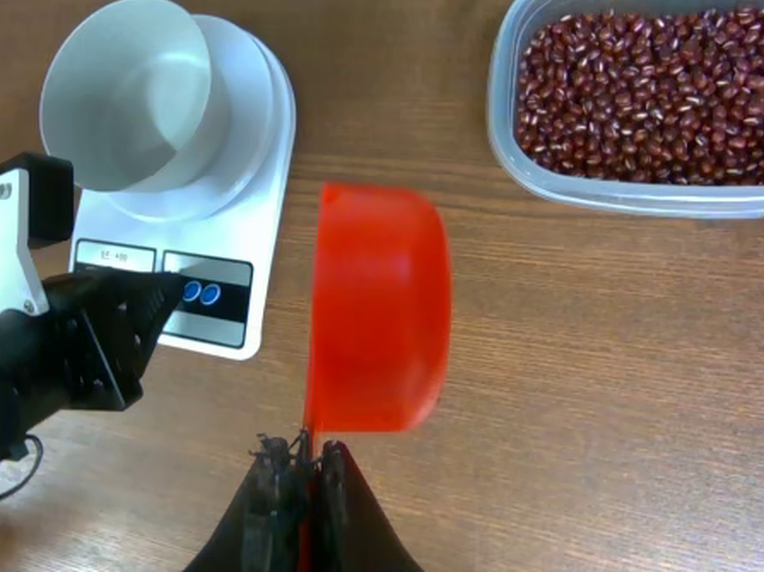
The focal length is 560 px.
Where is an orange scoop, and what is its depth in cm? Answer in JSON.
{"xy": [380, 318], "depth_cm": 9.4}
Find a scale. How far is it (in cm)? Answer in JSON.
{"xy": [193, 231], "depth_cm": 36.6}
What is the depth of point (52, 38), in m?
0.468
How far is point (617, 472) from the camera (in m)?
0.289
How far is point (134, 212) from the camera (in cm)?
36.9
